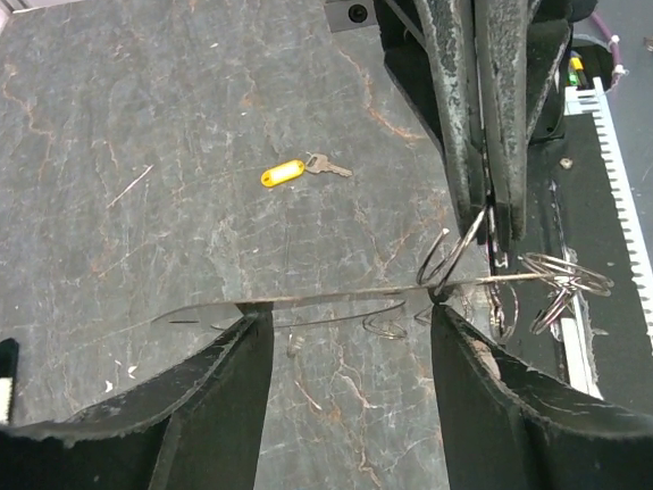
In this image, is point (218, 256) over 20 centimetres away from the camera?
yes
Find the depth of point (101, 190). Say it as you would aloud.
fifty-eight centimetres
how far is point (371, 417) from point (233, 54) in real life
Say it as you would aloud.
forty-nine centimetres
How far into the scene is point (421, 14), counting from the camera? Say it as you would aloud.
nine centimetres
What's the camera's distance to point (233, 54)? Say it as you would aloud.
sixty-five centimetres
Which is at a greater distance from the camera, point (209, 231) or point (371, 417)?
point (209, 231)
